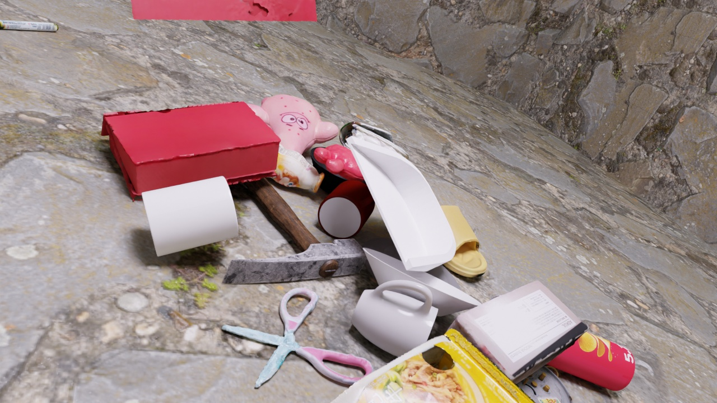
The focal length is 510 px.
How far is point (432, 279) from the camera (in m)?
0.674
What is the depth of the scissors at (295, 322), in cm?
57.1
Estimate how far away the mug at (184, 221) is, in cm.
60.6
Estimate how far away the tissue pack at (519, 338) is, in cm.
63.6
